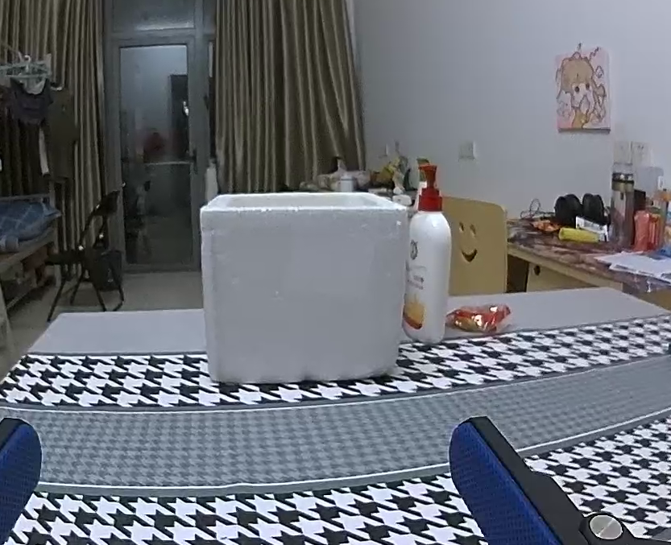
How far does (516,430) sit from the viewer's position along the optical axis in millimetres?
363

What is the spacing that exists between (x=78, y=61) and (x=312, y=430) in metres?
3.877

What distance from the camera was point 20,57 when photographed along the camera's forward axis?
260.0 centimetres

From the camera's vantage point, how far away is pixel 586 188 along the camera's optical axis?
165.4 centimetres

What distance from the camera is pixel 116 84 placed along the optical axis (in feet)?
11.571

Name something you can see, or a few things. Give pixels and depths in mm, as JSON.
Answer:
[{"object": "cluttered desk", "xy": [635, 264], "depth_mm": 1036}, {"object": "small red packet", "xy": [480, 316], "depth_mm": 584}, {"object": "white foam box", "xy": [303, 286], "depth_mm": 417}, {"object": "white pump bottle", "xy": [428, 272], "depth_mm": 530}]

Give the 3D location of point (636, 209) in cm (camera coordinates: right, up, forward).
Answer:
(91.4, 18.3, 128.2)

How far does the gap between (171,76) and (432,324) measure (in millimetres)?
3807

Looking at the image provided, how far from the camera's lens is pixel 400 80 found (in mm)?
3154

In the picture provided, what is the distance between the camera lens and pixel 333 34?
12.359 feet

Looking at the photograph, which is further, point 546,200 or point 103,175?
point 103,175

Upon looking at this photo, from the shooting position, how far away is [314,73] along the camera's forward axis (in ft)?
12.445

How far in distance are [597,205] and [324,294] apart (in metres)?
1.372

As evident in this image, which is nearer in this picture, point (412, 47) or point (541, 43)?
point (541, 43)

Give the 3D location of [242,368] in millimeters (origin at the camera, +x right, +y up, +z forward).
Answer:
(-81, -85, 429)

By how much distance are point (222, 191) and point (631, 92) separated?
3068 millimetres

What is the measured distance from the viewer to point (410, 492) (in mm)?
291

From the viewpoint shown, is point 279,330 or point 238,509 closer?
point 238,509
